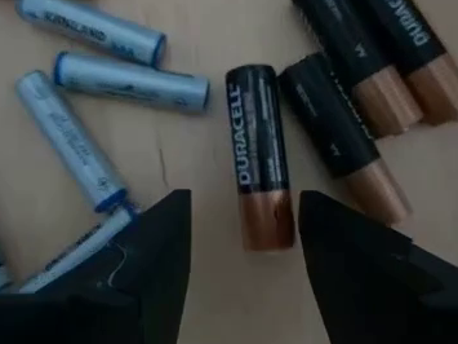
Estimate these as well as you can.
Tell me the sideways offset of the pale silvery-blue battery near (94, 75) relative to the end effector. (in centimeters) Roughly is fine. Don't use digits. Answer: Left four centimetres.
How far are the fingers' ends from the black Duracell battery near (261, 171) (centimeters)? Roughly is fine. Don't use digits. Answer: One centimetre.
How much further along its pointing direction must the tool tip go to reach the level of the pale silvery-blue battery near (94, 75) (centimeters)? Roughly is fine. Don't use digits. Answer: Two centimetres.
